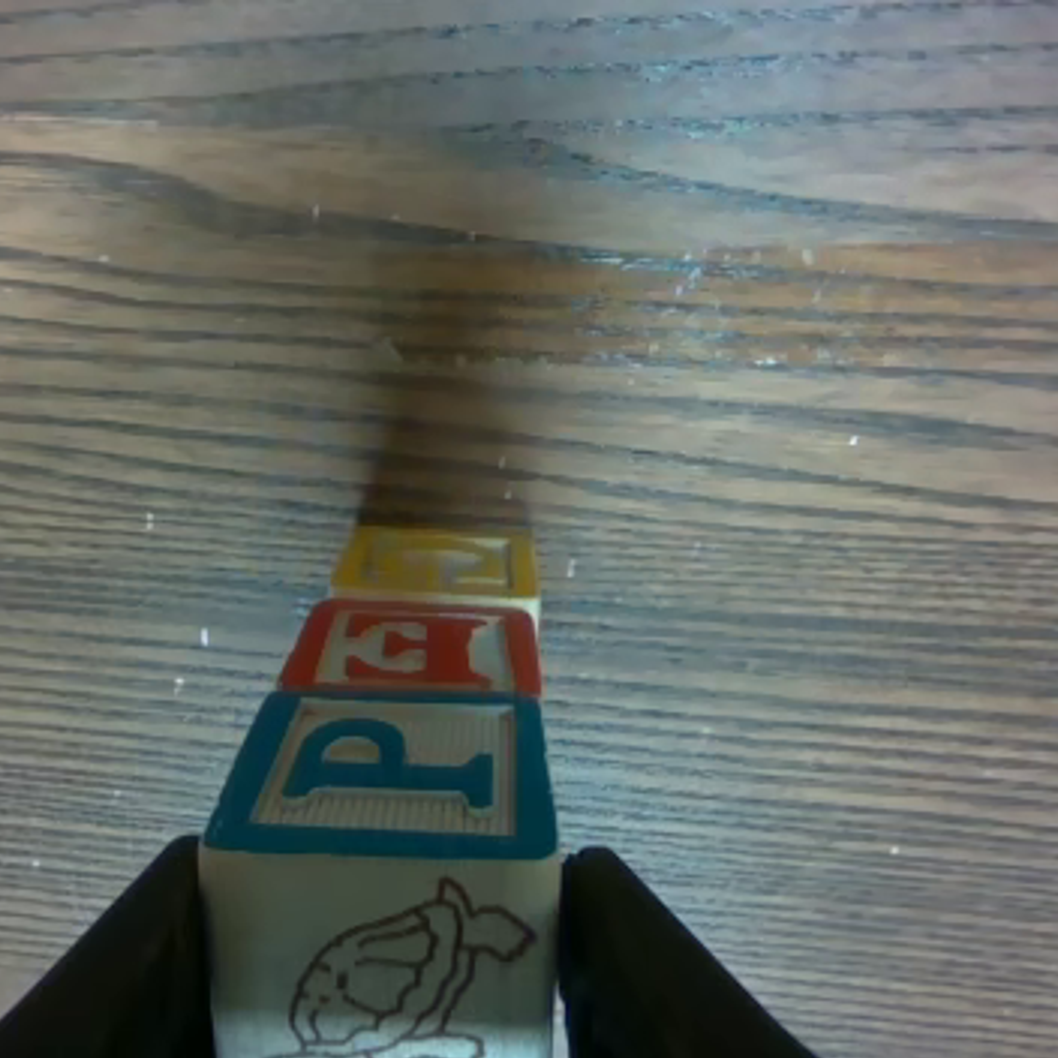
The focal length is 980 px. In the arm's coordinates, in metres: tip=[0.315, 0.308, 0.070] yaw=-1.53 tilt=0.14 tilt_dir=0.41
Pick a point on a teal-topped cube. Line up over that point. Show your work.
Teal-topped cube: at (377, 770)
Spot straight below the gripper: (415, 894)
Gap right in the picture: about -0.003 m
Gap up in the picture: about 0.013 m
Picture right, in the arm's axes = (cos(yaw), sin(yaw)) = (cos(-1.53), sin(-1.53)) = (0.041, -0.999)
Picture up, in the arm's axes = (-sin(yaw), cos(yaw)) = (0.999, 0.041)
Move = gap right * picture right + gap up * picture up = -0.003 * (0.041, -0.999) + 0.013 * (0.999, 0.041) = (0.013, 0.004) m
New position = tip + move = (0.315, 0.308) + (0.013, 0.004) = (0.328, 0.312) m
Length of the move = sqrt(0.013^2 + 0.004^2) = 0.014 m
Lined up before moving (within 0.02 m)? 0.014 < 0.02, so yes
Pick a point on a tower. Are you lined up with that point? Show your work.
Tower: at (410, 644)
Spot straight below the gripper: (415, 894)
Gap right in the picture: about -0.002 m
Gap up in the picture: about 0.013 m
Picture right, in the arm's axes = (cos(yaw), sin(yaw)) = (cos(-1.53), sin(-1.53)) = (0.041, -0.999)
Picture up, in the arm's axes = (-sin(yaw), cos(yaw)) = (0.999, 0.041)
Move = gap right * picture right + gap up * picture up = -0.002 * (0.041, -0.999) + 0.013 * (0.999, 0.041) = (0.013, 0.003) m
New position = tip + move = (0.315, 0.308) + (0.013, 0.003) = (0.328, 0.311) m
Length of the move = sqrt(0.013^2 + 0.003^2) = 0.013 m
Lined up (within 0.02 m)? 0.013 < 0.02, so yes
